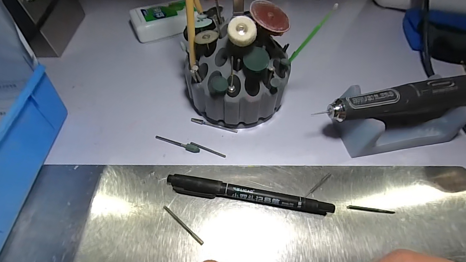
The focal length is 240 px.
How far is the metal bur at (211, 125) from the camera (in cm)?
24.5
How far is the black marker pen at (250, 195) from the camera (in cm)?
19.9
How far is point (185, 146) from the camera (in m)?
0.229
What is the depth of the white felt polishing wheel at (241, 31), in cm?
18.1
